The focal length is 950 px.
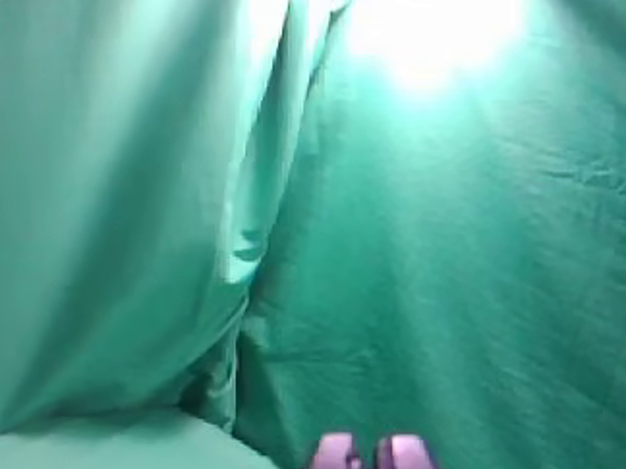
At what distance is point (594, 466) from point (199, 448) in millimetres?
447

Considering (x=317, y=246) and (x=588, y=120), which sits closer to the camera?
(x=588, y=120)

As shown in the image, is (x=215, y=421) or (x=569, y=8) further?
(x=215, y=421)

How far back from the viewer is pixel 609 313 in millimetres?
786

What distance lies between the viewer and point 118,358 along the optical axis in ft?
3.397

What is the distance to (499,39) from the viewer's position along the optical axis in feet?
2.846

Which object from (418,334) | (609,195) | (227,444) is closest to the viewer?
(609,195)

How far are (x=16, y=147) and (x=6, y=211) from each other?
0.062 meters

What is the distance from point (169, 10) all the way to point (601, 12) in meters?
0.394

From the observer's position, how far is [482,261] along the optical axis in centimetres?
88.0

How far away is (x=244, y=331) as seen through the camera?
111.8 cm

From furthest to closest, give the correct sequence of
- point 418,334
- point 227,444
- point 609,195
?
1. point 227,444
2. point 418,334
3. point 609,195

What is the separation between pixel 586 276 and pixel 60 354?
53.9cm

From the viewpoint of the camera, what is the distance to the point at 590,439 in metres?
0.794

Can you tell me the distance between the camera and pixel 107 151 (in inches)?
36.07

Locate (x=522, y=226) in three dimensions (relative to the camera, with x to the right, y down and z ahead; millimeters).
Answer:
(190, -7, 850)

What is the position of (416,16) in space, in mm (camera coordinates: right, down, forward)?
(104, -220, 948)

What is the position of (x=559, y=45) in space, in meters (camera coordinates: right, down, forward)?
(0.215, -0.166, 0.816)

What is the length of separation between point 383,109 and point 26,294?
0.398 m

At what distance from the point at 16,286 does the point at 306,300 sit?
300 mm

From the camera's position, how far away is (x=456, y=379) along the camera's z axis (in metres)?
0.893

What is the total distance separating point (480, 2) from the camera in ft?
2.898

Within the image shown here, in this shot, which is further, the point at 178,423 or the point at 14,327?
the point at 178,423
